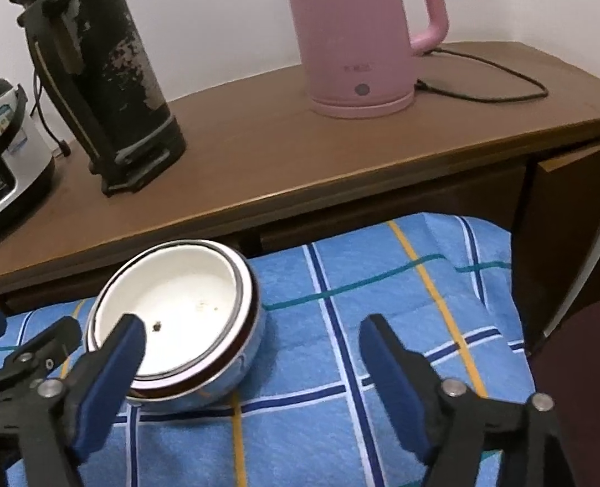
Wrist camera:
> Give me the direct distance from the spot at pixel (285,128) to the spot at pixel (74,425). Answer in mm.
368 mm
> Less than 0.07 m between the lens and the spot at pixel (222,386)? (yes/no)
No
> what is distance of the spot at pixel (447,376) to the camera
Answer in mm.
198 mm
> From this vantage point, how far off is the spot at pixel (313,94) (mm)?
386 mm
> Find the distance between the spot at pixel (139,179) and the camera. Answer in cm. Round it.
34 cm
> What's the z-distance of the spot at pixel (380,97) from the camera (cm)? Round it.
35 cm
